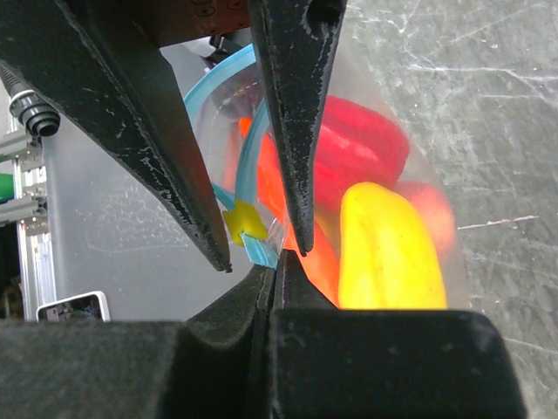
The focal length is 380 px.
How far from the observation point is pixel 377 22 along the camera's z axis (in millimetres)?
460

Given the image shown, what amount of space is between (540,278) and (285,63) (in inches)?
16.49

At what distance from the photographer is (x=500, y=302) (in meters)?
0.396

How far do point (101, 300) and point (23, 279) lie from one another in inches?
7.89

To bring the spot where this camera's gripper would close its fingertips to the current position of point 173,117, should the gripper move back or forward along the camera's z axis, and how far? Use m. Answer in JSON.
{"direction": "back", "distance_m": 0.045}

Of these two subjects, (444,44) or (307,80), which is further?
(444,44)

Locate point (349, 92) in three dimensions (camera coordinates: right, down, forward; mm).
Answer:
(89, -146, 471)

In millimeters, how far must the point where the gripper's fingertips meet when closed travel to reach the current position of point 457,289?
338

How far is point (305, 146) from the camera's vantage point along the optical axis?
9.9 cm

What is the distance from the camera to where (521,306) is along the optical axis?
38.8cm

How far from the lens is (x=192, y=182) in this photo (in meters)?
0.108

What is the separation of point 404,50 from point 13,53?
457mm

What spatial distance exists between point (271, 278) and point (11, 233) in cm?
90.9

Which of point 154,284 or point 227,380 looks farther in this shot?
point 154,284

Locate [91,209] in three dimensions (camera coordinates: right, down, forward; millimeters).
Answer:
(-307, -1, 635)

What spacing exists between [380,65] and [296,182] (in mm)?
405

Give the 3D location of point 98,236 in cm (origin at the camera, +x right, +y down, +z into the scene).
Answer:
(-29.2, 4.3, 62.7)

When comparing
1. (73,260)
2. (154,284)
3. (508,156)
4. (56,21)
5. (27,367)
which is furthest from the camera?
(73,260)

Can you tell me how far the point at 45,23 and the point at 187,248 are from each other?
50.7 centimetres

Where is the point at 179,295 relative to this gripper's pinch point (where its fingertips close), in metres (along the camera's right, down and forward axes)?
(-0.146, 0.107, 0.410)

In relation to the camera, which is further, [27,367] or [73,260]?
[73,260]

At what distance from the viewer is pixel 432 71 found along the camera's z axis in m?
0.432

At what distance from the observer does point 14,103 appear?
2.042ft

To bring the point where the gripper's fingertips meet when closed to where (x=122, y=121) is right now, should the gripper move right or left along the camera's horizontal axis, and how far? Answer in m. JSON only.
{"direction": "left", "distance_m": 0.036}

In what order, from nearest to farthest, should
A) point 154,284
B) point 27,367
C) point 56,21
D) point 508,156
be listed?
point 27,367 < point 56,21 < point 508,156 < point 154,284

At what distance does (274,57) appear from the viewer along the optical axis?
0.080 metres

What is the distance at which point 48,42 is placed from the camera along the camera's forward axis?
0.224 feet
